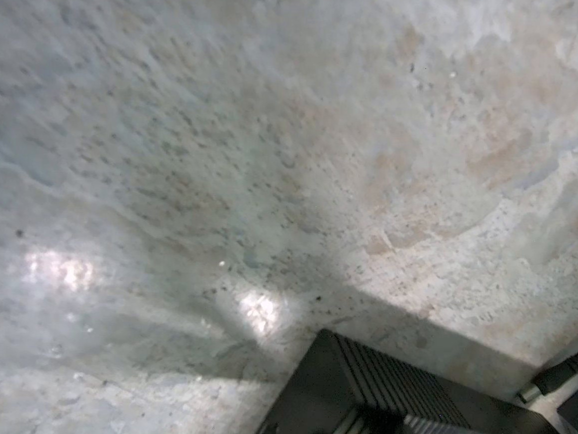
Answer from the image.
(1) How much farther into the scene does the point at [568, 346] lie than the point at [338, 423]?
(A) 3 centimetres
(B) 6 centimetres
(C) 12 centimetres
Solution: B
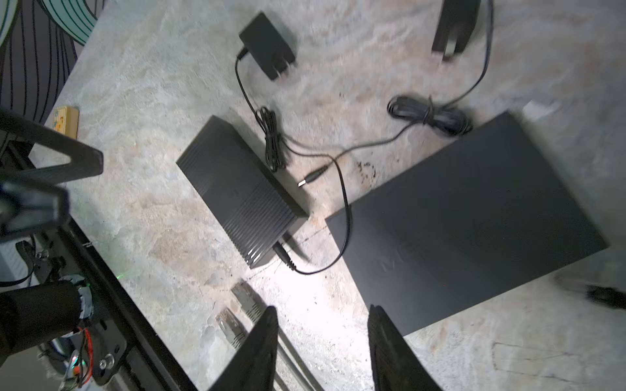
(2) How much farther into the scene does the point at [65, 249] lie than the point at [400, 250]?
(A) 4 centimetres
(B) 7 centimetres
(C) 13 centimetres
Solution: C
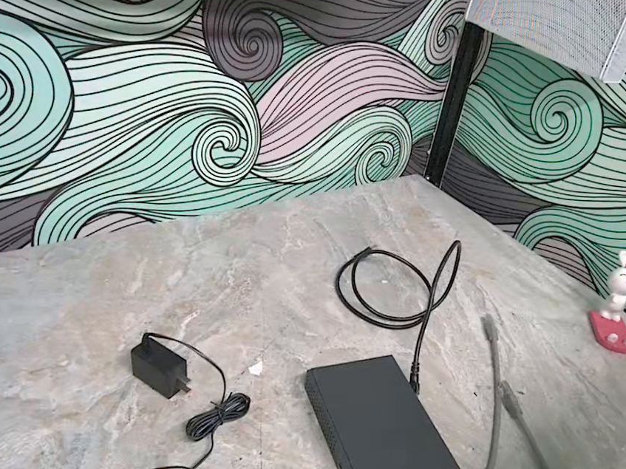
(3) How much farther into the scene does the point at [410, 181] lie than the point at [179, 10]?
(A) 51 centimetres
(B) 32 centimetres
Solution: B
